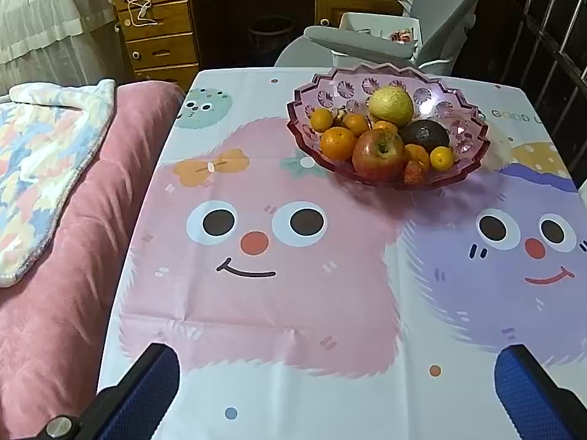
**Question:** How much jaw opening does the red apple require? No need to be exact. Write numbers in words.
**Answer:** Sixty-three millimetres

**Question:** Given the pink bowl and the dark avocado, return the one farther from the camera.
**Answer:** The pink bowl

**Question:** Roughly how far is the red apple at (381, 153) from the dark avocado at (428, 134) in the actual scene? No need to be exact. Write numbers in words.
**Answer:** Ninety-seven millimetres

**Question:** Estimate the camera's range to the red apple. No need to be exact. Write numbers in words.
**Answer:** Four hundred thirty millimetres

